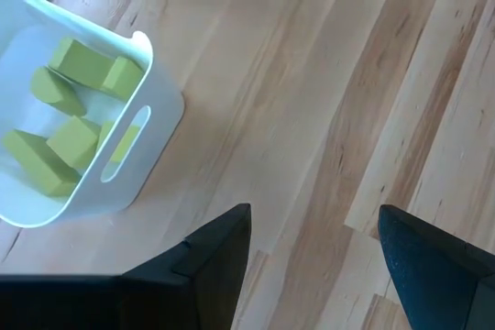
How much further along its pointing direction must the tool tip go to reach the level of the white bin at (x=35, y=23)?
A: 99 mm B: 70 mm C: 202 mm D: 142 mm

C

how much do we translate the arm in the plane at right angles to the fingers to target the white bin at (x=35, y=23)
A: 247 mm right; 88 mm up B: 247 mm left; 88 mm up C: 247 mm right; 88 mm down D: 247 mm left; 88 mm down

B

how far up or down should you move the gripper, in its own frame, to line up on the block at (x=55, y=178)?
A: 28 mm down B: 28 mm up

A

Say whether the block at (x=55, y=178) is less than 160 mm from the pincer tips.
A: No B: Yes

A

